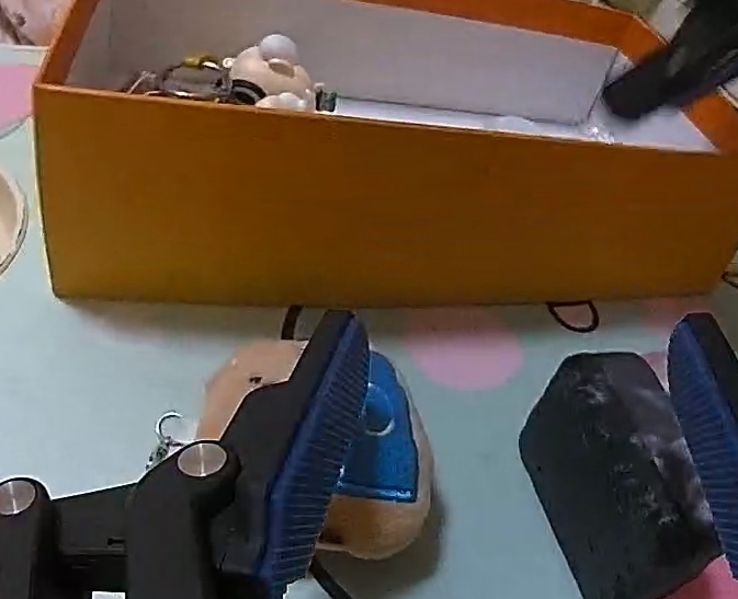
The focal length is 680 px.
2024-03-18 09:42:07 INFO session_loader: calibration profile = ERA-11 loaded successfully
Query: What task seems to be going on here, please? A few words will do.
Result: Putting small items into a box
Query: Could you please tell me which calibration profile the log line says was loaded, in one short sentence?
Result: The calibration profile loaded was ERA-11.
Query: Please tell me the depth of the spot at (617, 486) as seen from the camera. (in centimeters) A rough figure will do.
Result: approximately 13 centimeters
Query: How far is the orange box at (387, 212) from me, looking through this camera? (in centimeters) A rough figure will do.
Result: approximately 18 centimeters
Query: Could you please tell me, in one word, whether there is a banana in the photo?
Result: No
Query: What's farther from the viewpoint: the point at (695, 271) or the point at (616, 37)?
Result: the point at (616, 37)
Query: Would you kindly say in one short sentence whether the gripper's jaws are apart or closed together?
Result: The gripper's jaws are apart.
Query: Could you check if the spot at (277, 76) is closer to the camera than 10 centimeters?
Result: nope
